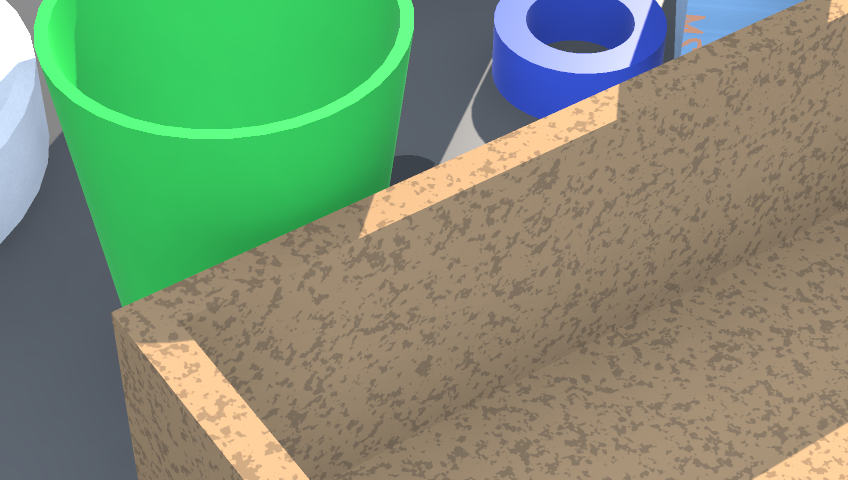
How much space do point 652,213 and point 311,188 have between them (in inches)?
3.85

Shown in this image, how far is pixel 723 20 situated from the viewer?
486 millimetres

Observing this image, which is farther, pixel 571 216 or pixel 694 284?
pixel 694 284

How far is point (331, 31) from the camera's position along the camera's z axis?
41.6 centimetres

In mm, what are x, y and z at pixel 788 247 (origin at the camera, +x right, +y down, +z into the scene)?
(97, 2, 471)

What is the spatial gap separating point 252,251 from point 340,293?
0.022 m

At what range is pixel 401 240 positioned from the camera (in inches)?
14.79

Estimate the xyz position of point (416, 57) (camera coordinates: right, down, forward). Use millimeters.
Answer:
(-2, -55, 536)

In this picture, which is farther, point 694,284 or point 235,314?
point 694,284

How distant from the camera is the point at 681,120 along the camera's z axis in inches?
16.19

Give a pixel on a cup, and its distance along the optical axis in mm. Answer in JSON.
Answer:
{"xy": [221, 80], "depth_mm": 431}

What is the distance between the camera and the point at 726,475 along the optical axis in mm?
414

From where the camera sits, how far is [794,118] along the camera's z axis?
1.443ft

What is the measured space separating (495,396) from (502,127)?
10.7 cm

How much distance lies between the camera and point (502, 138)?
0.391 m

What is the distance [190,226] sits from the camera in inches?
14.62

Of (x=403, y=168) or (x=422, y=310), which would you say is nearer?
(x=422, y=310)

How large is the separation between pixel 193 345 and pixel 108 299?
0.121 metres
